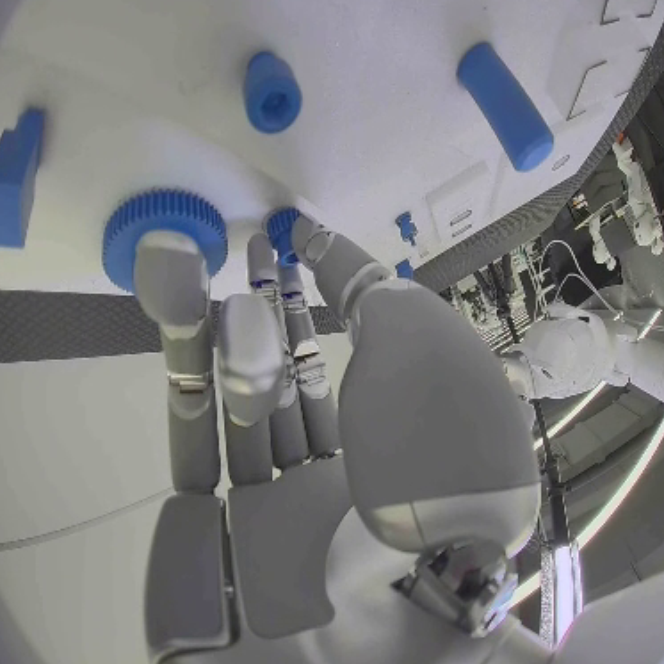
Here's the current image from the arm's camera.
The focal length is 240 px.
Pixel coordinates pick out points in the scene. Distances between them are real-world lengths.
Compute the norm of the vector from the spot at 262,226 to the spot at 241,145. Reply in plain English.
Straight-line distance, the spot at 262,226 to the spot at 241,145: 5.7cm.
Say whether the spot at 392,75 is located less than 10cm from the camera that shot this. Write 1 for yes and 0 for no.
1
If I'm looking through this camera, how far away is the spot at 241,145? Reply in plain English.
From the lens, the spot at 241,145 is about 7.2cm away.
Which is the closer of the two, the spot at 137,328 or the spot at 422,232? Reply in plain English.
Between the spot at 137,328 and the spot at 422,232, the one closer to the camera is the spot at 137,328.
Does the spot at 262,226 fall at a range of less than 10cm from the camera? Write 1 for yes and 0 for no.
0
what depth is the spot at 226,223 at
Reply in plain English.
The scene depth at the spot at 226,223 is 11.4cm.
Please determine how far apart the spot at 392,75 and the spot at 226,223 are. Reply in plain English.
As the crow flies, the spot at 392,75 to the spot at 226,223 is 9.5cm.
